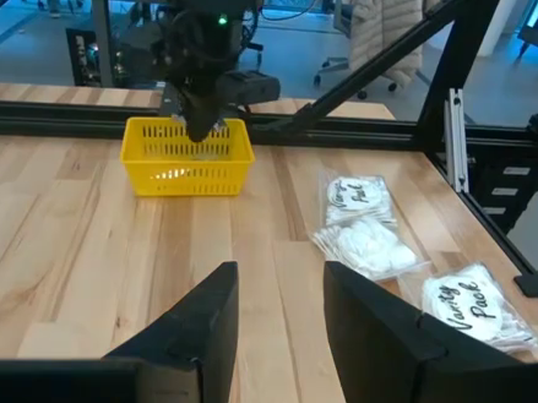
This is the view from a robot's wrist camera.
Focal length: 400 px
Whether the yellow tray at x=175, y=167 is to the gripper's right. No.
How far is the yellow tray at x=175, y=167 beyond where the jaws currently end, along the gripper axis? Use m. 0.348 m.
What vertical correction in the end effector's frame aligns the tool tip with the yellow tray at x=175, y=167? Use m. Down: 0.054 m.
